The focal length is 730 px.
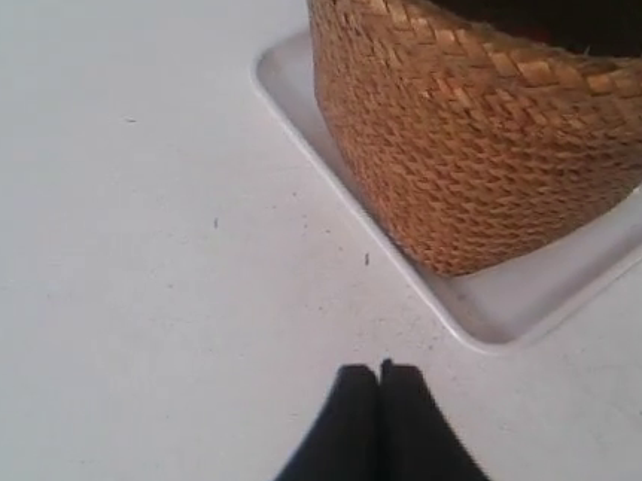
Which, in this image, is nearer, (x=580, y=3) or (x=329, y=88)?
(x=329, y=88)

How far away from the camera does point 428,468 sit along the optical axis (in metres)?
0.084

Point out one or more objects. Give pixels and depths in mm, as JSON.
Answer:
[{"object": "white tray", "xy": [550, 286], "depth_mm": 443}, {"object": "straw basket", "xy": [490, 152], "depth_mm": 295}]

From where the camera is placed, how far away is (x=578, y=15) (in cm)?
46.3

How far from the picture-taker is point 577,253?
45.5 centimetres

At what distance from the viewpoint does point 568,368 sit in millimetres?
417

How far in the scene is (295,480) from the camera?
8.4 centimetres

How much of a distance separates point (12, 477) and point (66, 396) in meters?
0.044

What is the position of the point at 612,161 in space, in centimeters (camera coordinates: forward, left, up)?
(30.3, -12.3, 3.3)

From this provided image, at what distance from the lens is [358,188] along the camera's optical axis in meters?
0.463

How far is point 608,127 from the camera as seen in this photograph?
0.264m

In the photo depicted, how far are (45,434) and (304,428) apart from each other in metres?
0.132

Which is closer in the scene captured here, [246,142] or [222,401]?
[222,401]

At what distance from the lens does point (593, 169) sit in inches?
12.09

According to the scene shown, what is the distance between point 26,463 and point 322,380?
0.504ft

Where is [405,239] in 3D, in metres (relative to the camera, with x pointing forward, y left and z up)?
(0.420, -0.049, 0.001)

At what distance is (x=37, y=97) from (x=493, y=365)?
13.39 inches
